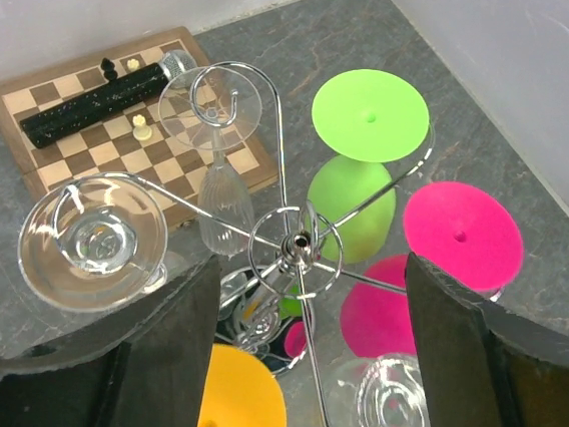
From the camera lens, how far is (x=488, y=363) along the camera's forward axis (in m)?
0.076

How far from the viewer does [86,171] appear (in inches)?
22.52

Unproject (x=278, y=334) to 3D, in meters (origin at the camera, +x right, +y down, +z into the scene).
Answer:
(-0.006, 0.149, 0.537)

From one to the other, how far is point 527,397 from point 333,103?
23.9 centimetres

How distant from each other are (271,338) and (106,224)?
1.137ft

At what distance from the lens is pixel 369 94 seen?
11.13 inches

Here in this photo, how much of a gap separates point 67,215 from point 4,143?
1.537ft

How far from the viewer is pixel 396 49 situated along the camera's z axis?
0.753 m

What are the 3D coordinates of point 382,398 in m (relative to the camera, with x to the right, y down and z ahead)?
(0.050, 0.094, 0.217)

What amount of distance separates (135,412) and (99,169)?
545 millimetres

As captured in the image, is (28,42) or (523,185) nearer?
(28,42)

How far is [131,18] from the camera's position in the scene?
25.31 inches

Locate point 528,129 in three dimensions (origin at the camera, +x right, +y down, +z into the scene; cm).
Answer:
(42.0, -14.4, 71.2)

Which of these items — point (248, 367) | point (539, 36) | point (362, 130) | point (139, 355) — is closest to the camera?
point (139, 355)

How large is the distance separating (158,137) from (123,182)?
0.391 meters

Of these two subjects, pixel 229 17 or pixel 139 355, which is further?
pixel 229 17

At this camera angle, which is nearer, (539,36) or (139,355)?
(139,355)

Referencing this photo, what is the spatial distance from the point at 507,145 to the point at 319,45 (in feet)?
1.189

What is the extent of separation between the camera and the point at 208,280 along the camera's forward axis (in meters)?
0.133

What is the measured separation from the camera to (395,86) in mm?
285

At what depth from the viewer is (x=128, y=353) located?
7.9 centimetres

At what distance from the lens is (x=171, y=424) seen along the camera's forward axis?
0.101m

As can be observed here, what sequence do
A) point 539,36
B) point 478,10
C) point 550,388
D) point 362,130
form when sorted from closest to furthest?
1. point 550,388
2. point 362,130
3. point 539,36
4. point 478,10
